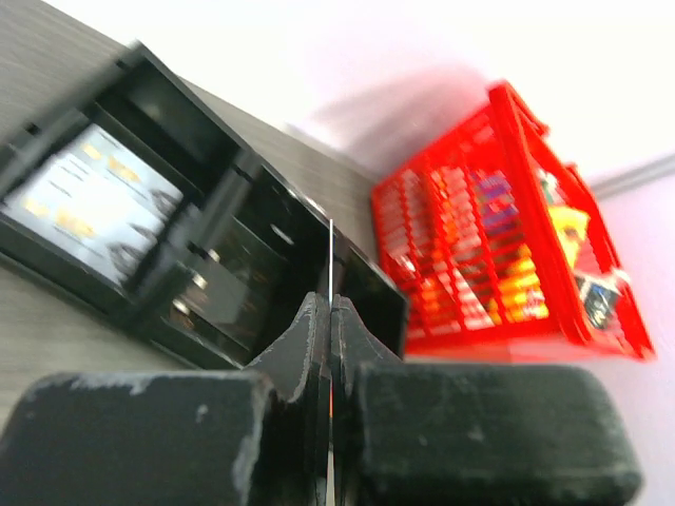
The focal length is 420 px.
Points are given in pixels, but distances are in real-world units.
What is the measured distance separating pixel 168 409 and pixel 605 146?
814mm

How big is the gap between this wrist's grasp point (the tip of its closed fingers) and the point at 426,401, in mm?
118

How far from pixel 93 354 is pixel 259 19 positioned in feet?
1.155

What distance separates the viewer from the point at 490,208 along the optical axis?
55.4 cm

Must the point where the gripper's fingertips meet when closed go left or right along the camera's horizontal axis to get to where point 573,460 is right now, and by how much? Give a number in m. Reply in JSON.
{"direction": "right", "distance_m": 0.020}

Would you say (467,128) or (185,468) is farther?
(467,128)

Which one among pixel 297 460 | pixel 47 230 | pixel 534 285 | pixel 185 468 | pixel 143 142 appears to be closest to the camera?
pixel 185 468

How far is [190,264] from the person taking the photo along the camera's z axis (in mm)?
280

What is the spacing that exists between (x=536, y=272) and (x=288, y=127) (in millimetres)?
357

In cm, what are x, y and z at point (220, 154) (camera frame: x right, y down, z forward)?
(-10.5, -9.0, 36.9)

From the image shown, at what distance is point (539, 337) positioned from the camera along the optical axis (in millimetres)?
412

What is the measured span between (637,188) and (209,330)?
2.693 feet

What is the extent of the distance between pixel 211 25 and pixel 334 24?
0.419 ft

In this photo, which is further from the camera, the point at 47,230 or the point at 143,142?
the point at 143,142

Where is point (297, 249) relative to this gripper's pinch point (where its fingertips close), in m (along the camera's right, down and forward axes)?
(-0.039, -0.024, 0.287)

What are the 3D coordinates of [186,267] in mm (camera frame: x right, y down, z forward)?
(-102, 8, 277)

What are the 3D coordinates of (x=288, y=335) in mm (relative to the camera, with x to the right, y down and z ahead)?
(-12, 20, 103)

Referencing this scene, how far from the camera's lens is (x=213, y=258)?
0.381m

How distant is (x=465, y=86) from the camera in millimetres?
539

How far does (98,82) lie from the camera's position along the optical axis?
0.918 ft

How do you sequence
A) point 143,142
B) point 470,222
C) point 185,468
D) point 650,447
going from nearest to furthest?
point 185,468 → point 143,142 → point 470,222 → point 650,447

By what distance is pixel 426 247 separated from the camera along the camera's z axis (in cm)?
54.0

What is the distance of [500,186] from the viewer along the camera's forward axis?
1.847ft

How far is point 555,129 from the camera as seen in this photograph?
0.628m

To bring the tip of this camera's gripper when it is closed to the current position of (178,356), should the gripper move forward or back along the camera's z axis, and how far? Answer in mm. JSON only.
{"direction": "forward", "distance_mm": 152}

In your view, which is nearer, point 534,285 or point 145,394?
point 145,394

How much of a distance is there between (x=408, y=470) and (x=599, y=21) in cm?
58.7
